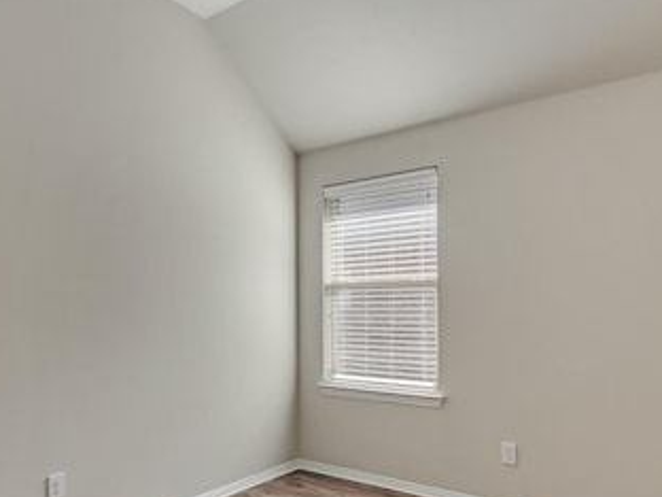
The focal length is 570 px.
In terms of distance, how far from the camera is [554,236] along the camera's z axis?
314 centimetres

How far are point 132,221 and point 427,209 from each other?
1.78 m

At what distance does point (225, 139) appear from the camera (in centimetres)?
351

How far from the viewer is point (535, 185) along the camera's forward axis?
322 centimetres

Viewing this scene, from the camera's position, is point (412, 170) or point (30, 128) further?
point (412, 170)

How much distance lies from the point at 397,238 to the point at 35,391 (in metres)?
2.31

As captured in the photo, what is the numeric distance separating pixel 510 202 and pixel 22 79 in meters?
2.53

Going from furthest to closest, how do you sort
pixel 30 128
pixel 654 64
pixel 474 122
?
pixel 474 122
pixel 654 64
pixel 30 128

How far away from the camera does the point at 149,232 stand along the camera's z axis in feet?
9.68

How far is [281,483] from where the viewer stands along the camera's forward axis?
3603mm

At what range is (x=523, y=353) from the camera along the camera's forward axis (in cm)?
318

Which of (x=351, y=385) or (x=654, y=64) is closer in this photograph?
(x=654, y=64)

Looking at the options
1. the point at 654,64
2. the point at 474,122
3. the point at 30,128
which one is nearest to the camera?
the point at 30,128

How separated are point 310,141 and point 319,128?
155mm

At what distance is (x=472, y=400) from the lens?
10.9 ft

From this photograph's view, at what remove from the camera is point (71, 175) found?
2.59 meters

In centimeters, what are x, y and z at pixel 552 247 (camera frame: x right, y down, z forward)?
(116, 1, 314)

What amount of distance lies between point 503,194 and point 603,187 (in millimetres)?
495

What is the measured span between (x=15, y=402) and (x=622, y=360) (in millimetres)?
2869

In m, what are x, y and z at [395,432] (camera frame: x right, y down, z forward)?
(0.40, 1.18, 3.56)

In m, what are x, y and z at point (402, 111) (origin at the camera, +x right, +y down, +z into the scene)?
(0.41, -0.81, 3.57)

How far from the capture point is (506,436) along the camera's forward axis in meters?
3.19
